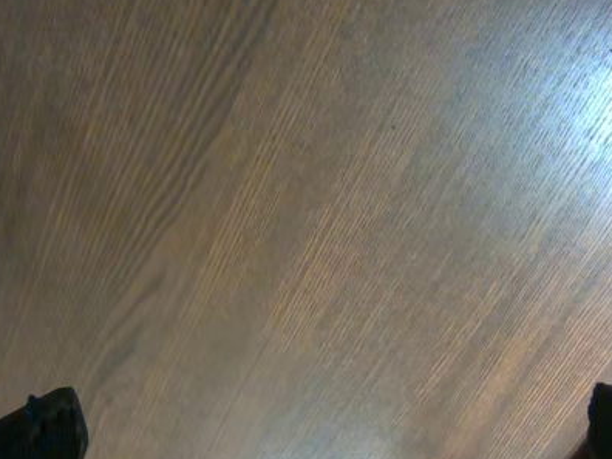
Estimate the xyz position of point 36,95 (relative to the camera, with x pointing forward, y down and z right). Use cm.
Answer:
(27.0, -7.1, -14.2)

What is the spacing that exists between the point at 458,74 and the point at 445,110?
1.9 centimetres

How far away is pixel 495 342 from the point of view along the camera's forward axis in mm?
315

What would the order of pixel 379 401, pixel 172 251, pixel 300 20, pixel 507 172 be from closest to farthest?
pixel 300 20 → pixel 507 172 → pixel 172 251 → pixel 379 401

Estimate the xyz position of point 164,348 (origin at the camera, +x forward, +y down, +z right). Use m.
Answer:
(0.320, 0.075, -0.089)

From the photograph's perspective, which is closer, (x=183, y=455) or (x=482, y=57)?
(x=482, y=57)

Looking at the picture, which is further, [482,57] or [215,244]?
[215,244]

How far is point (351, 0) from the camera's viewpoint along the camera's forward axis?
0.251 meters

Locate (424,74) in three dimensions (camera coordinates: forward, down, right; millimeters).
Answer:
(261, -81, 62)

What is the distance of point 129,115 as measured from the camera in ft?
0.893

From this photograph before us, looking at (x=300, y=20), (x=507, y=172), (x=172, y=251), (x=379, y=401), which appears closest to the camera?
(x=300, y=20)

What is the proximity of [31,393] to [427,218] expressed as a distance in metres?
0.279

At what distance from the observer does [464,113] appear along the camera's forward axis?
0.878ft

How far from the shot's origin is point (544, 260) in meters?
0.295

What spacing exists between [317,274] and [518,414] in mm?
173

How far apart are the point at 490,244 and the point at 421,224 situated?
4.4 cm

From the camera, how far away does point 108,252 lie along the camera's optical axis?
0.982 ft

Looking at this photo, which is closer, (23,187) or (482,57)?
(482,57)

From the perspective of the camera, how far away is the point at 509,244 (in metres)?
0.292

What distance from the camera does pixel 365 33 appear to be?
0.256 m

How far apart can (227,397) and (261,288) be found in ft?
0.277

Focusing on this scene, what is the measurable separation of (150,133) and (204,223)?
0.057m

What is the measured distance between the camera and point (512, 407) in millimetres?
331
